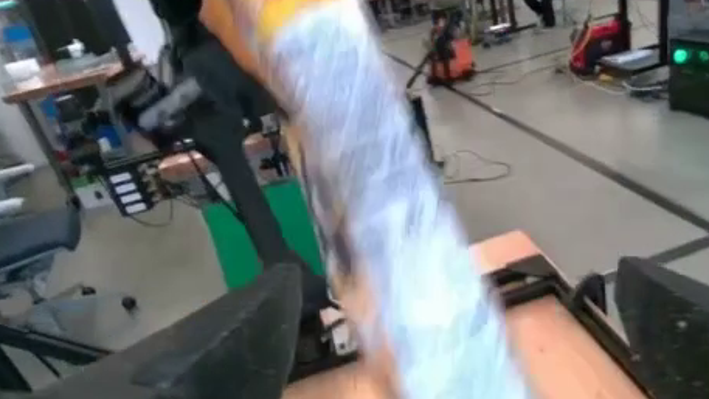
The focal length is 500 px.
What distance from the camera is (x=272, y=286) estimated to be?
0.092m

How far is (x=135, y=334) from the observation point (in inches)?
96.48

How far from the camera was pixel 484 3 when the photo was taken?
5515 millimetres

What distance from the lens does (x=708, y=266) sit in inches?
74.35

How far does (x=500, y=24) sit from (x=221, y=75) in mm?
5799

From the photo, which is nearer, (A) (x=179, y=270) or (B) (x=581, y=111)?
(A) (x=179, y=270)

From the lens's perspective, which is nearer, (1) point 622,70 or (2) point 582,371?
(2) point 582,371

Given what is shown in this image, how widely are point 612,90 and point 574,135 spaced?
98.8 cm

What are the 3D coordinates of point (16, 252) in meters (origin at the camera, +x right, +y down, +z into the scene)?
(-1.540, 0.243, 2.461)

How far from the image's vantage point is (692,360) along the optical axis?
0.247ft

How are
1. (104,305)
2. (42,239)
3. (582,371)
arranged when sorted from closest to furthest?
(582,371), (42,239), (104,305)

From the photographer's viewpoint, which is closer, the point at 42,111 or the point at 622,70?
the point at 622,70

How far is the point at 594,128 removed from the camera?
11.368ft

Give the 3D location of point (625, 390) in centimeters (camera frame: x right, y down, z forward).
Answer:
(31.3, 22.0, 54.6)

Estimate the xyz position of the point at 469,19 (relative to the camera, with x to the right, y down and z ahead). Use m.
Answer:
(1.296, -2.015, 5.544)

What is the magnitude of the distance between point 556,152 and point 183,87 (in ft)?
10.684

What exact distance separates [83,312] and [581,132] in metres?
3.286

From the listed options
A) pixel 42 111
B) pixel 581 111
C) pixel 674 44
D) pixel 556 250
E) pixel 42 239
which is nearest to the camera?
pixel 556 250

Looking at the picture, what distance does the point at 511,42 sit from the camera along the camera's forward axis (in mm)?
5755

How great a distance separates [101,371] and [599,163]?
3282mm

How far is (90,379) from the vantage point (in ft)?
0.210

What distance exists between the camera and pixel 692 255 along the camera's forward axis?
197.3 centimetres

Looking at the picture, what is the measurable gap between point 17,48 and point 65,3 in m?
0.589
